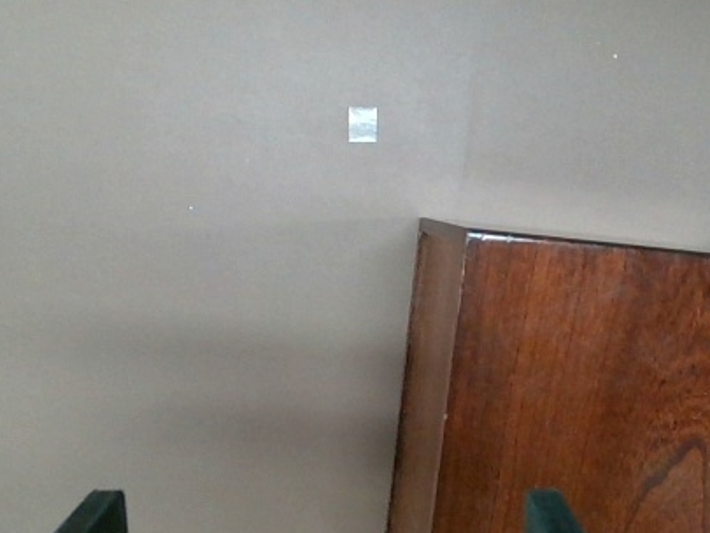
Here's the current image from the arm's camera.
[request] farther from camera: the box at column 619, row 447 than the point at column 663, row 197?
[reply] no
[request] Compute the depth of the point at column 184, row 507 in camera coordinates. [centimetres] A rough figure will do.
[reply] 62 cm or so.
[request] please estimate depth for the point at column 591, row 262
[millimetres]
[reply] Maybe 401 mm.
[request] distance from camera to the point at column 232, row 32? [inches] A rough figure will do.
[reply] Roughly 23 in from the viewpoint.
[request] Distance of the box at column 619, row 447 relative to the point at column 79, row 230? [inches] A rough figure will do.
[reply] Straight line: 18 in.
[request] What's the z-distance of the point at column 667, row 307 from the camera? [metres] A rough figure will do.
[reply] Close to 0.41 m.
